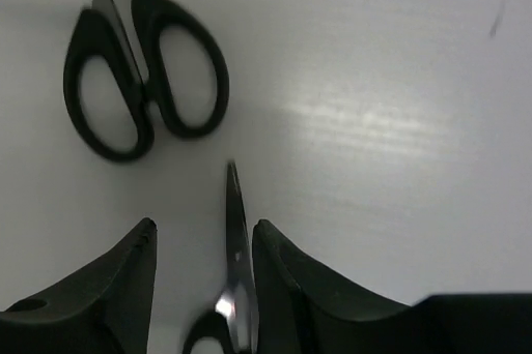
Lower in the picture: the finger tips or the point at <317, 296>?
The point at <317, 296>
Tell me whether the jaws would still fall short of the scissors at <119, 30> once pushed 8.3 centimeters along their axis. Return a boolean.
False
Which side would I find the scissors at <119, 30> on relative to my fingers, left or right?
Left
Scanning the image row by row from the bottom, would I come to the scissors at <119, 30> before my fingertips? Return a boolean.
False
